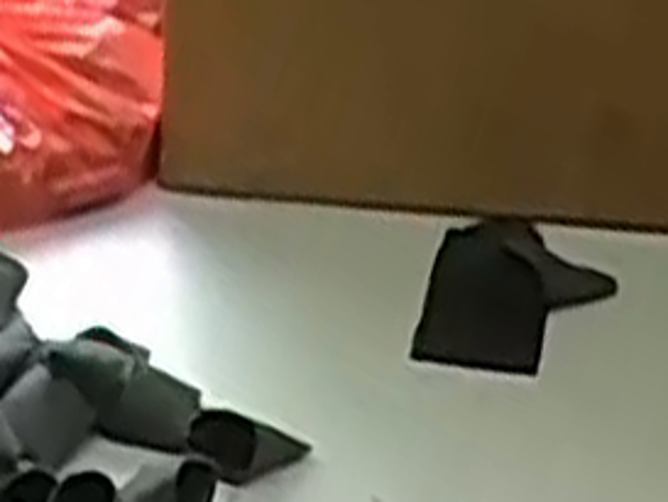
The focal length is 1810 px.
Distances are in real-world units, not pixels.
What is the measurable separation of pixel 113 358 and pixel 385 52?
0.461 metres

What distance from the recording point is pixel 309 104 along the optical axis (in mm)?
1269

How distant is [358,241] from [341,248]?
12 mm

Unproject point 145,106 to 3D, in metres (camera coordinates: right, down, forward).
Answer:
(-0.097, -0.074, 0.926)

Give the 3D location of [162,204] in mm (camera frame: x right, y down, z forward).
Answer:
(-88, -24, 924)

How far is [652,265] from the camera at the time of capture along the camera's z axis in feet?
2.784

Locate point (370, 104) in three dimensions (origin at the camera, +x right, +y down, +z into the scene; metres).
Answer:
(0.024, -0.098, 1.211)

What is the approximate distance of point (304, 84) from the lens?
4.180ft

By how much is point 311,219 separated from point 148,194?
0.085 meters

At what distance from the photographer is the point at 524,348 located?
0.794 meters

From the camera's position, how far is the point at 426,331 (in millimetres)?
804

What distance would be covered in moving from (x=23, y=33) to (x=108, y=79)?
2.14 inches

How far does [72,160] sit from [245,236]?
0.098 m

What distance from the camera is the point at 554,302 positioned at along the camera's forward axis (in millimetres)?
831

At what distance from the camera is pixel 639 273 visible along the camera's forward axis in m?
0.839

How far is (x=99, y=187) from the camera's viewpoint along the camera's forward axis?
0.906 meters

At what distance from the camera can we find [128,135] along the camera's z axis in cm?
91.9
